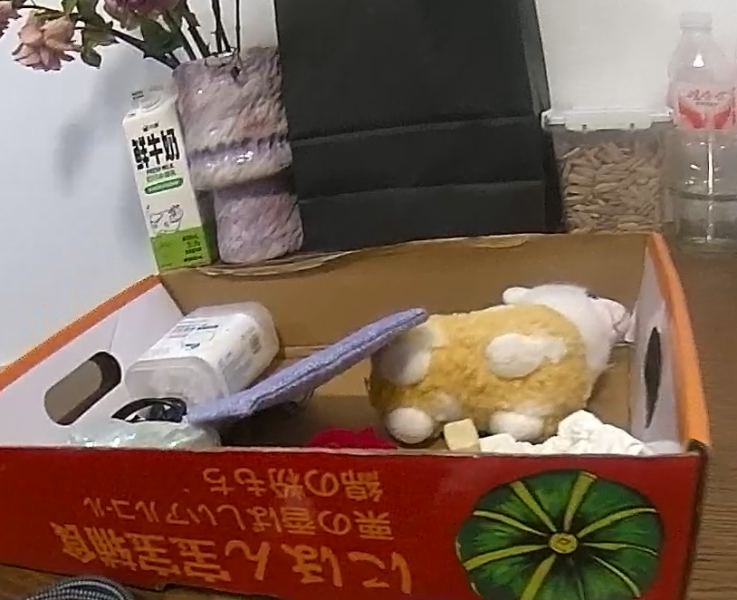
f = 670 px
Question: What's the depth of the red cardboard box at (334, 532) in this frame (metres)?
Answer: Around 0.193 m.

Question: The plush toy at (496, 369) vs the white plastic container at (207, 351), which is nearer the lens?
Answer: It's the plush toy.

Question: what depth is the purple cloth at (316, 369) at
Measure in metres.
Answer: I'd estimate 0.252 m.

